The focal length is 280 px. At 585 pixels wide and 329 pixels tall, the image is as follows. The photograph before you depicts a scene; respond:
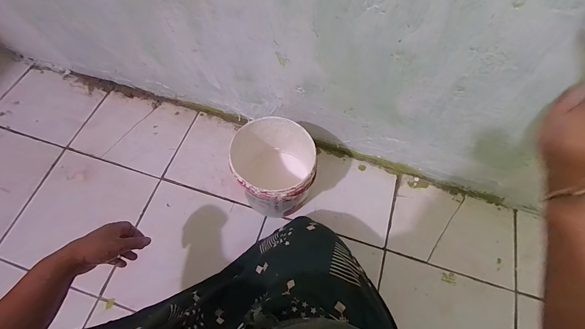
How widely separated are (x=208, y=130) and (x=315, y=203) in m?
0.38

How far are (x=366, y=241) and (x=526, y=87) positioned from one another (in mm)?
439

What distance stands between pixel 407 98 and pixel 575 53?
0.22m

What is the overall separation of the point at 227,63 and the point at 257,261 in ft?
1.43

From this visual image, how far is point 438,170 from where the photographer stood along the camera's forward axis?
27.11 inches

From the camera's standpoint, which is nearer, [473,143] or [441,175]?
[473,143]

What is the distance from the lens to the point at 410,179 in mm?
747

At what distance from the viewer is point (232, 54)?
1.942 ft

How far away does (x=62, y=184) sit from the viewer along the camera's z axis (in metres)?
0.72

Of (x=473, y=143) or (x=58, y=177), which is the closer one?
(x=473, y=143)

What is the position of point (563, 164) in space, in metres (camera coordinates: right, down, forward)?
(0.294, 0.000, 0.303)

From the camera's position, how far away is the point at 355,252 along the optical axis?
674 mm

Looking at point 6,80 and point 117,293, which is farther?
point 6,80

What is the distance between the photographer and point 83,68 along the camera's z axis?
2.702 feet

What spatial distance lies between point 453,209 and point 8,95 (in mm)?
1293

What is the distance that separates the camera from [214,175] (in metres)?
0.75

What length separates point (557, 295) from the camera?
0.28m

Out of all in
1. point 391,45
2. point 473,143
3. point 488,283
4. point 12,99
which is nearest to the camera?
point 391,45

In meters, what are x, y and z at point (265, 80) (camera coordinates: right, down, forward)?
(-0.061, -0.186, 0.623)

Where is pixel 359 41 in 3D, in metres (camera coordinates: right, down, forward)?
(0.107, -0.196, 0.448)

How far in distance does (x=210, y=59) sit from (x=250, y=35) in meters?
0.14

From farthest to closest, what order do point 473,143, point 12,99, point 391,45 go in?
point 12,99, point 473,143, point 391,45

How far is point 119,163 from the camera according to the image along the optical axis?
762 mm
